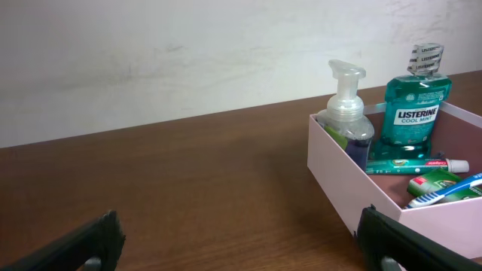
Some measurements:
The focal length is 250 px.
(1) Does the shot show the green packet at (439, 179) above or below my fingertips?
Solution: Above.
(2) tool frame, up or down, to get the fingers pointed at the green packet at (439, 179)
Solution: Down.
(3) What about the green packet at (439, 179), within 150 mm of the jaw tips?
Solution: No.
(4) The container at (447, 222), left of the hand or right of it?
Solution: Right.
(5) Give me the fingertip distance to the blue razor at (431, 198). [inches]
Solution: ~11.1 in.
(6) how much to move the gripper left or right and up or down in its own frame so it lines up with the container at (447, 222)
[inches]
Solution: Right: 6.8 in / down: 3.2 in.
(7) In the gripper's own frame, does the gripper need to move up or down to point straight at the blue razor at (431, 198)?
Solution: Down.
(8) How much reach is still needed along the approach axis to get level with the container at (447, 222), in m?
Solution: ~0.079 m.
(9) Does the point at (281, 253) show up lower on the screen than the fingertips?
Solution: Yes.
